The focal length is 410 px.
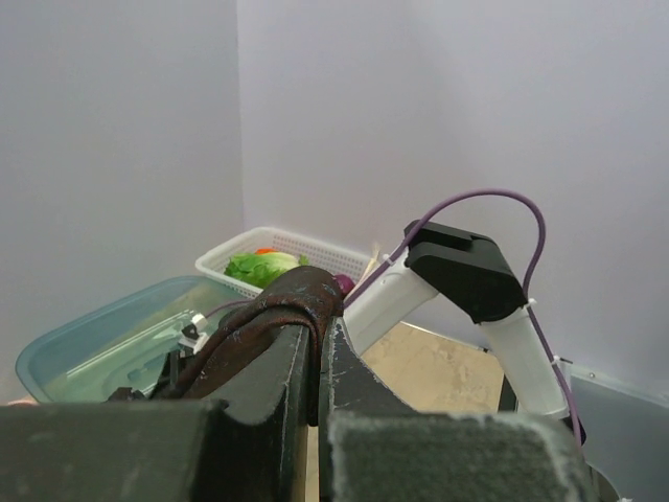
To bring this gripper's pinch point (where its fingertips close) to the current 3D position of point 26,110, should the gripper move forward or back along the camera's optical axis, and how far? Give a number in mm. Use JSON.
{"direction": "forward", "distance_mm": 398}

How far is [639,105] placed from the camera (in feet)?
2.063

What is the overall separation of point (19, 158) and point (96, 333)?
0.327m

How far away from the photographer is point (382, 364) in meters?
0.799

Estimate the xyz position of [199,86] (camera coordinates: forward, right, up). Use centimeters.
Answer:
(81.6, -28.7, 33.9)

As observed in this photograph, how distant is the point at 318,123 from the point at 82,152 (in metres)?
0.459

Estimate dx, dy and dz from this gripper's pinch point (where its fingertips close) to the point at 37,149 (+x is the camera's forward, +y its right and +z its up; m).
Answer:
(0.423, -0.424, 0.174)

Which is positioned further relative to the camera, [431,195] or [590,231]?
[431,195]

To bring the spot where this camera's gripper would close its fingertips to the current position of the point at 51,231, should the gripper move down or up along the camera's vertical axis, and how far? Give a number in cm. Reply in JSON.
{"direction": "up", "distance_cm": 6.0}

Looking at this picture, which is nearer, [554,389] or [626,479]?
[554,389]

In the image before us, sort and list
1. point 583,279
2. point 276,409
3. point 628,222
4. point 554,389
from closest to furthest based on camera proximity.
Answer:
1. point 276,409
2. point 554,389
3. point 628,222
4. point 583,279

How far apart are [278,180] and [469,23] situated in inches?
20.87

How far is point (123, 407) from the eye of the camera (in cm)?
3.3

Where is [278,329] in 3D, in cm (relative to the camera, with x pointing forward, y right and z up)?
(13.4, -2.1, -2.5)

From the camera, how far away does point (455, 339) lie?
3.043ft

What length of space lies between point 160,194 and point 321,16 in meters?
0.472

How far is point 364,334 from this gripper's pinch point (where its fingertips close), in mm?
351

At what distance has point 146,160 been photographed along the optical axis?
750 mm

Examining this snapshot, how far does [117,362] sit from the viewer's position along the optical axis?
2.390 ft

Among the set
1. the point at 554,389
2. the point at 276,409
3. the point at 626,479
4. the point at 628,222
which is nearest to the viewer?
the point at 276,409

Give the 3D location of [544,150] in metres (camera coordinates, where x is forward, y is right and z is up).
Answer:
(0.715, 0.359, 0.184)

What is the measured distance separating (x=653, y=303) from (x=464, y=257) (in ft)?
1.775

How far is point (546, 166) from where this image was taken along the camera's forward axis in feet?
2.375

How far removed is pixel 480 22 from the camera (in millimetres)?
683

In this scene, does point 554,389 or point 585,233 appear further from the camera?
point 585,233

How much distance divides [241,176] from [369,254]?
38.0 cm

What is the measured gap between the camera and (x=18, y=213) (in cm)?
57.1
